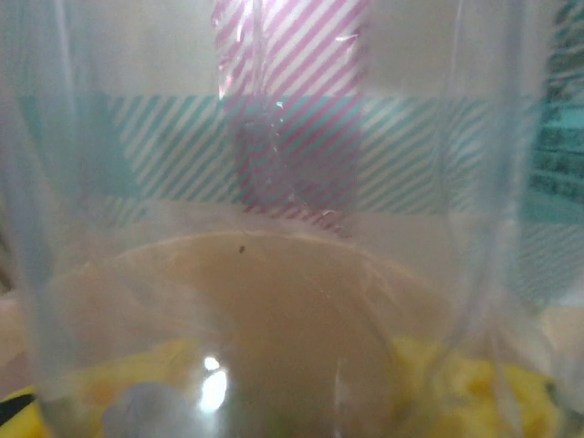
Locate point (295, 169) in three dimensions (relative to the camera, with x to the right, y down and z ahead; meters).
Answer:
(0.006, -0.036, 0.255)

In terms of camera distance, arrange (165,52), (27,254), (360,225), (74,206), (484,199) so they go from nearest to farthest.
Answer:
(165,52) → (484,199) → (360,225) → (74,206) → (27,254)

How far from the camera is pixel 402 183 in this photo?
248 mm

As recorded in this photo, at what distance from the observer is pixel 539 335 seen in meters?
0.313

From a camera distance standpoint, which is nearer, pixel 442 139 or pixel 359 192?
pixel 442 139

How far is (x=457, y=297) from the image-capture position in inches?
11.76

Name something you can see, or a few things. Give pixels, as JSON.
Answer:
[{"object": "clear plastic bottle", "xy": [273, 274]}]

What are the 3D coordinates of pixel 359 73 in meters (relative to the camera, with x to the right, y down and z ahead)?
(0.042, -0.084, 0.205)

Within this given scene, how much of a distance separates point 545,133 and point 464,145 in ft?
0.143

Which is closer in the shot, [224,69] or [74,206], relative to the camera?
[224,69]

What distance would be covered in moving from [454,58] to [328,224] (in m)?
0.140

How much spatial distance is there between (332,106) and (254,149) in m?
0.062

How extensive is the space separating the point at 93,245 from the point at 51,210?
47mm

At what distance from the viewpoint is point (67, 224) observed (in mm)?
331

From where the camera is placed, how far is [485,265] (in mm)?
278

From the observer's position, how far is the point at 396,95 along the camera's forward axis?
0.688 ft

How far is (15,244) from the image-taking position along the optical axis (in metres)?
0.339

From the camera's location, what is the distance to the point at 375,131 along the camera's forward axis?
0.226 meters
